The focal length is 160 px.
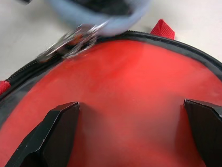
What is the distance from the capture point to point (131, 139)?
0.297 ft

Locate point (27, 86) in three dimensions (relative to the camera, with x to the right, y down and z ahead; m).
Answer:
(-0.054, 0.002, 0.102)

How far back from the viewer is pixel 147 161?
0.085 meters

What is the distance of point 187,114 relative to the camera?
0.095 metres

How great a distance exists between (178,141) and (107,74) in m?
0.060

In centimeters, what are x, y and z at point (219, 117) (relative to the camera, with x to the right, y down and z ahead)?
(4.8, 1.5, 6.8)

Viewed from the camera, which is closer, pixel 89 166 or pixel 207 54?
pixel 89 166

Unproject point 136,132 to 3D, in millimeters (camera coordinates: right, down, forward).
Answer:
(15, 29, 92)

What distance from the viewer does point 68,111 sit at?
8.1 centimetres

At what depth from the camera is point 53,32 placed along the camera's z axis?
135 millimetres

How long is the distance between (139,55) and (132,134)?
0.057m

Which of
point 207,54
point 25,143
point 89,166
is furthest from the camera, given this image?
point 207,54

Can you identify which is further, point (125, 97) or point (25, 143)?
point (125, 97)

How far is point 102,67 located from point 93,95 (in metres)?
0.021

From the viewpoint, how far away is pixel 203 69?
113 mm

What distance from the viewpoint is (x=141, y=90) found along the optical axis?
4.10 inches

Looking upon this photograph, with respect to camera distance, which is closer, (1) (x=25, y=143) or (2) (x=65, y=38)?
(1) (x=25, y=143)

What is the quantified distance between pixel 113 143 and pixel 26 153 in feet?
0.155

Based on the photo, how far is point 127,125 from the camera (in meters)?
0.094

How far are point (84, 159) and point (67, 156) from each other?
11 mm

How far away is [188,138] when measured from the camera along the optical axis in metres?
0.090

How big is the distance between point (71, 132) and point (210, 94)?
0.092m

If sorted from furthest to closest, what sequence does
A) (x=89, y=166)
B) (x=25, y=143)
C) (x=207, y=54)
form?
(x=207, y=54) > (x=89, y=166) > (x=25, y=143)
